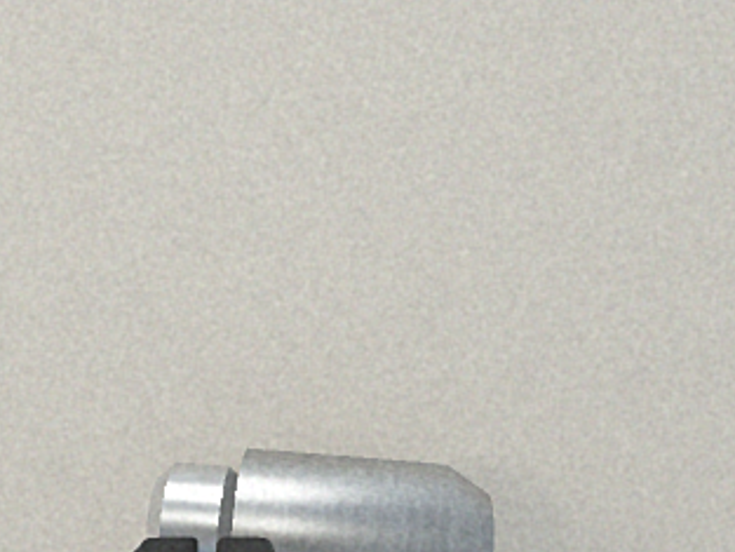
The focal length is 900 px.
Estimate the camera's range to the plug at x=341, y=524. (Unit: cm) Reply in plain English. The plug at x=341, y=524 has a depth from the camera of 13.5 cm.
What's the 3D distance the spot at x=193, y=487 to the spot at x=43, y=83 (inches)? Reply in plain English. As the crow flies, the spot at x=193, y=487 to the spot at x=43, y=83 is 3.5 in.
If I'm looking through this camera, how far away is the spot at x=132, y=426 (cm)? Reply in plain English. Looking through the camera, the spot at x=132, y=426 is about 16.1 cm away.
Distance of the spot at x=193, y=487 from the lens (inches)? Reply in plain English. The spot at x=193, y=487 sits 5.5 in from the camera.
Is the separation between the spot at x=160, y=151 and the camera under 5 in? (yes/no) no
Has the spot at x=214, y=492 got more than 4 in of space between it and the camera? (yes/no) yes
